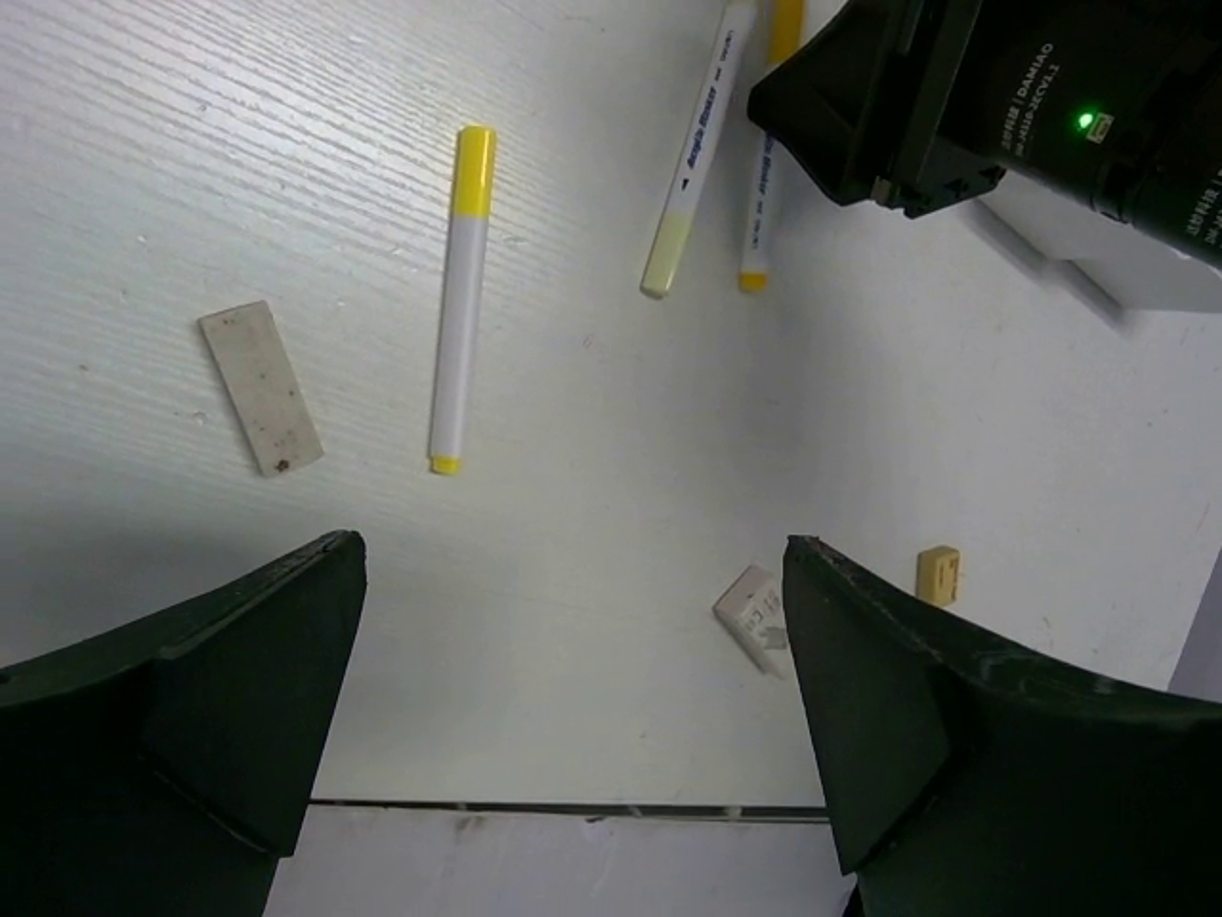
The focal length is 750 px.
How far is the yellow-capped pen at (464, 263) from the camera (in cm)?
26.6
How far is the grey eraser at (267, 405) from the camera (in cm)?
23.4
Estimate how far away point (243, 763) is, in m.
0.101
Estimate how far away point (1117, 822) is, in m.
0.055
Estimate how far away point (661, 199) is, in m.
0.303
